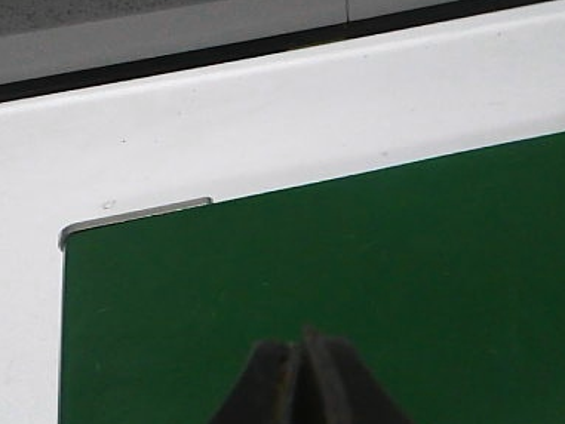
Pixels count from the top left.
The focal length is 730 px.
Estimate how far from the lens the spot at (399, 60) is.
20.5 inches
what is distance of the spot at (549, 154) to the camera
14.3 inches
What depth does the camera see the spot at (552, 186) at?
13.9 inches
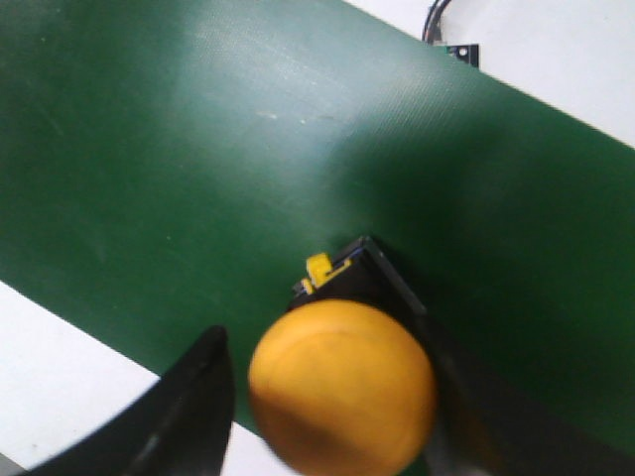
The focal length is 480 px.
Estimate how far from the lens the spot at (589, 385) is.
6.0 inches
what is distance of the spot at (463, 215) to the camera
5.9 inches
What depth does the camera see the spot at (109, 70) at?
6.3 inches
